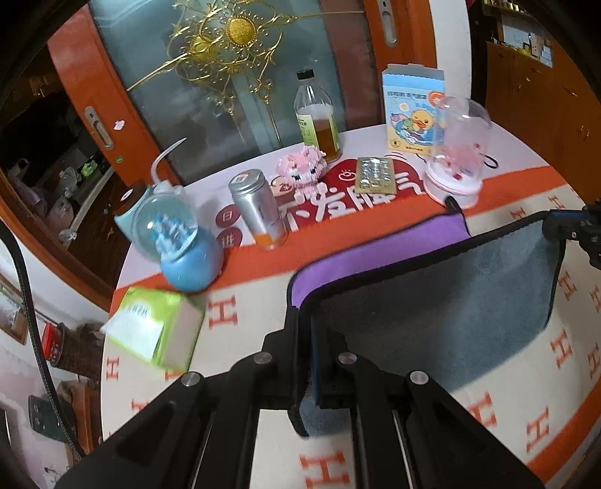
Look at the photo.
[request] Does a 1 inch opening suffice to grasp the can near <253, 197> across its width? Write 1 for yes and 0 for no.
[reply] 0
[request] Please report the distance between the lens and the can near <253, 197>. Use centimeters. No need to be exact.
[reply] 28 centimeters
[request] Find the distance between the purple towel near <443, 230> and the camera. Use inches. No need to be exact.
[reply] 11 inches
